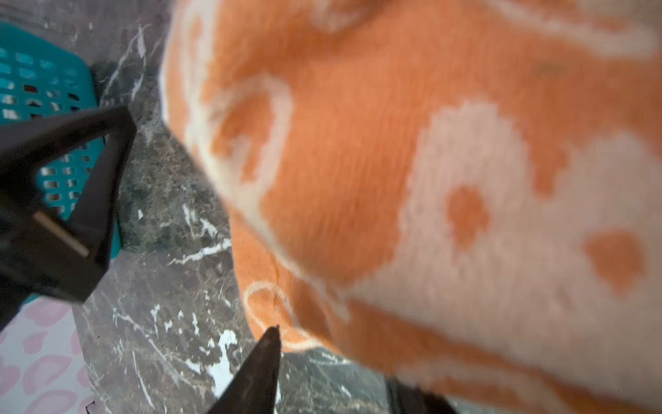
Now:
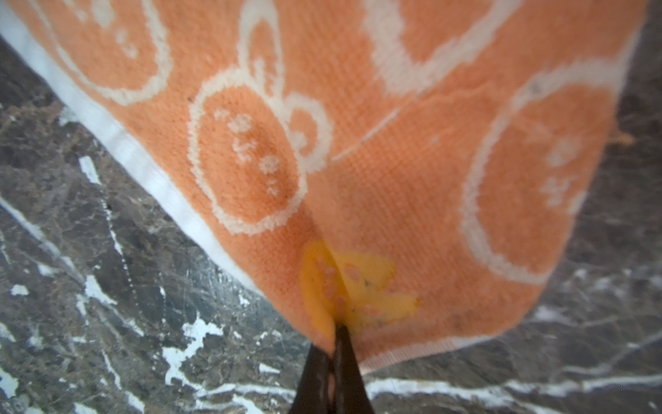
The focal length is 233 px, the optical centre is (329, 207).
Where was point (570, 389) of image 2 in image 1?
out of view
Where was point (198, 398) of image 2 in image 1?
out of view
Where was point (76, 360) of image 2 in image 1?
out of view
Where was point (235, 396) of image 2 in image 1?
out of view
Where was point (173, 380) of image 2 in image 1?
out of view
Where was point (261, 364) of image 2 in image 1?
out of view
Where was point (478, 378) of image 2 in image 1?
out of view
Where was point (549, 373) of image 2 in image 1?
out of view
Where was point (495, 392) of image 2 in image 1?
out of view
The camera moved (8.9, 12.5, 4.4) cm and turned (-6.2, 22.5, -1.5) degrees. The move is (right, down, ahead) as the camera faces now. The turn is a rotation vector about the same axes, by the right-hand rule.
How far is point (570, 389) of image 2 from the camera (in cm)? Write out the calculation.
In image 1: out of view, so can't triangulate
Estimated depth ≈ 9.1 cm
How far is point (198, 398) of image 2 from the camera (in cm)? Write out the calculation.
In image 1: out of view, so can't triangulate
Estimated depth ≈ 12.2 cm
